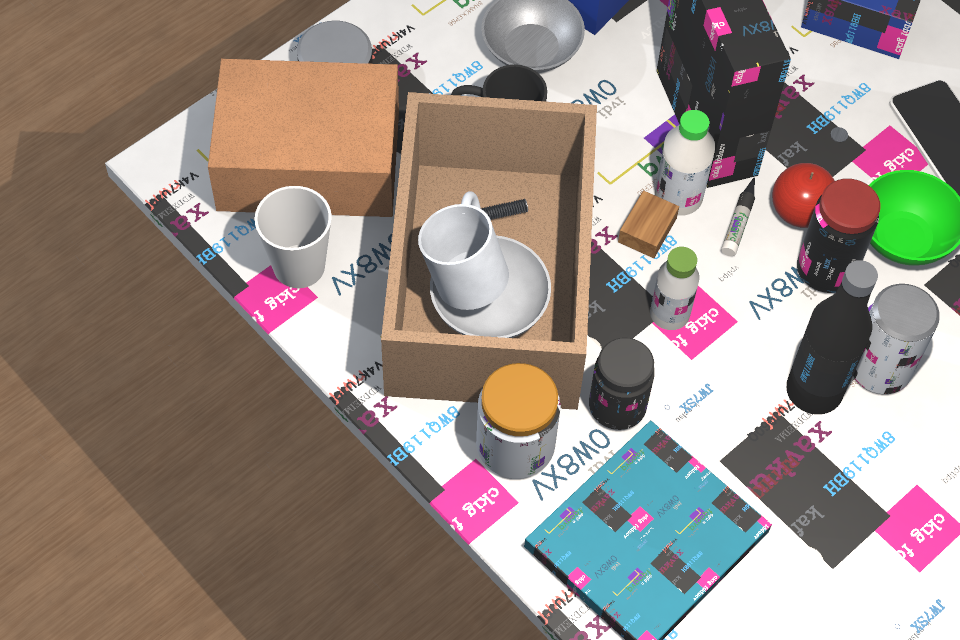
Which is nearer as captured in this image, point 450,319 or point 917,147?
point 450,319

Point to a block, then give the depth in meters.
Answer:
(648, 224), 1.902 meters

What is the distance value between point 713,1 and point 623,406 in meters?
0.430

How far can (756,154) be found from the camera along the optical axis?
192.6 centimetres

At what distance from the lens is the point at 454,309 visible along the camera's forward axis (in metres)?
1.862

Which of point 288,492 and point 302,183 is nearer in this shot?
point 302,183

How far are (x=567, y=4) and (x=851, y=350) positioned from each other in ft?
1.900

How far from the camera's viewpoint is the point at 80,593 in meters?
2.587

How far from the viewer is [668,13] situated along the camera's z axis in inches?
76.36

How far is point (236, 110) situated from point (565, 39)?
404 millimetres

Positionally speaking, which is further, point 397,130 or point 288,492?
point 288,492

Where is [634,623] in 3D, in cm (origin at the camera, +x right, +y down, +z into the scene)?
(14.7, 28.9, 168.2)

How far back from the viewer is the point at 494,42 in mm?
2035

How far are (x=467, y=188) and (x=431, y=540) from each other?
2.766ft

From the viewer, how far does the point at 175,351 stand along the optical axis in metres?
2.790

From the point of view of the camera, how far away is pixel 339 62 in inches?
78.30

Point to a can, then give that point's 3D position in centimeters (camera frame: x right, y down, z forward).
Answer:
[897,338], at (41.0, 1.8, 173.2)

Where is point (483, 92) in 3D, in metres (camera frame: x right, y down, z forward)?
(0.004, -0.248, 1.921)

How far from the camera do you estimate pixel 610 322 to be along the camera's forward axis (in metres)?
1.870
